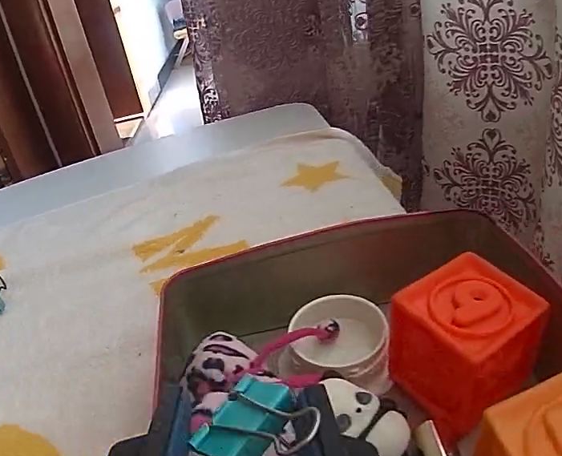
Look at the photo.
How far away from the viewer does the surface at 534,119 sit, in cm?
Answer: I'd say 43.2 centimetres.
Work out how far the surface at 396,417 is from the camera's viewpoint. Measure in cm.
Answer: About 18.9 centimetres.
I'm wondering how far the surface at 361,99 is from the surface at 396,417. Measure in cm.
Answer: 44.1 centimetres or so.
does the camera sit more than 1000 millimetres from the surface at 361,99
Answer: No.
